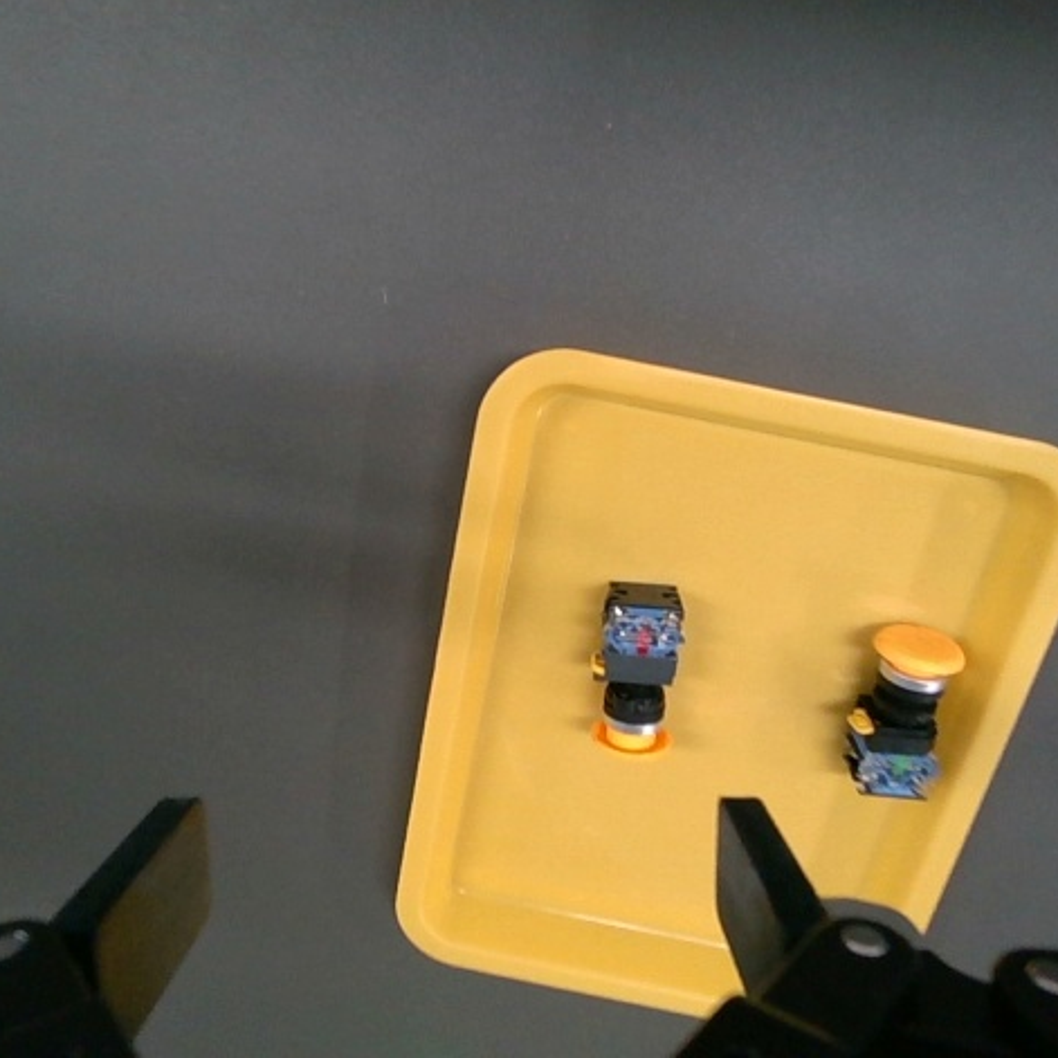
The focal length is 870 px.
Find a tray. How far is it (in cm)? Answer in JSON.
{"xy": [807, 520], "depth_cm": 39.9}
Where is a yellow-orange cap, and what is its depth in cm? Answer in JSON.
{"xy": [917, 652], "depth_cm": 38.7}
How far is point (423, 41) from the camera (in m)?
0.354
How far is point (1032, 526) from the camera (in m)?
0.376
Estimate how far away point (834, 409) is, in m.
0.357
